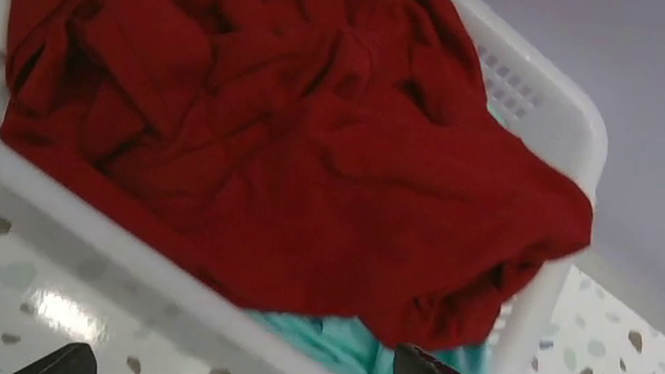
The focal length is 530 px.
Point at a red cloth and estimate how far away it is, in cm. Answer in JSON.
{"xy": [269, 109], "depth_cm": 27.5}
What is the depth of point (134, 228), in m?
0.27
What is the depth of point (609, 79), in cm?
34.4
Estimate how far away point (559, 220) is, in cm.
27.6
